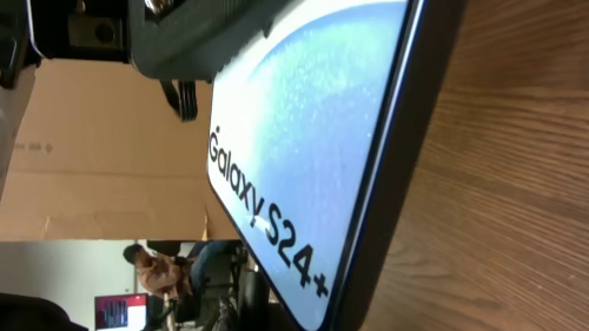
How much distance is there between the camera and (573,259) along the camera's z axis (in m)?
0.259

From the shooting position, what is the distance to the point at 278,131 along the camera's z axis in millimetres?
71

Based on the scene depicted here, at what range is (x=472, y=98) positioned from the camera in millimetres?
336

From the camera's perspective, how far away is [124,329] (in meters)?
2.490

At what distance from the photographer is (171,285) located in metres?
2.954

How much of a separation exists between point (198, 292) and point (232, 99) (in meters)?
3.476

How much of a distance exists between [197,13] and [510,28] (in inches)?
12.06

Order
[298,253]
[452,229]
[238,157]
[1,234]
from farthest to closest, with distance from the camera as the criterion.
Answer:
[1,234]
[452,229]
[238,157]
[298,253]

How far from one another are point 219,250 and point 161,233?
2663 mm

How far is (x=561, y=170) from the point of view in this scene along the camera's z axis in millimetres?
269

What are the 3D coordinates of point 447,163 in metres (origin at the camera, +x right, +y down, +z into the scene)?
(0.137, -0.002, 0.358)

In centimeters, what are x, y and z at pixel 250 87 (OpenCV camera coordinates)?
(-1.0, -1.6, 8.1)

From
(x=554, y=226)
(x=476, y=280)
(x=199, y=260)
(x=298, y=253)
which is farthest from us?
(x=199, y=260)

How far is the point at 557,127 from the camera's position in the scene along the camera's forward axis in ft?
0.894

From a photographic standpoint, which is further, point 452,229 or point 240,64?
point 452,229

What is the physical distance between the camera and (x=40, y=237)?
0.739 m

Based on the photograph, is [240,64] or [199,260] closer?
[240,64]

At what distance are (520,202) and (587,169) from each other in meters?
0.049

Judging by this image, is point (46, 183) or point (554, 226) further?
point (46, 183)

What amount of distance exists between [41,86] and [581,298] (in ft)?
2.799

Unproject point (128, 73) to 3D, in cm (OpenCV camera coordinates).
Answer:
(-34.2, -19.0, 76.6)

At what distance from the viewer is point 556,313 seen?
0.874 ft

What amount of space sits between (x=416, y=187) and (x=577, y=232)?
0.149 m
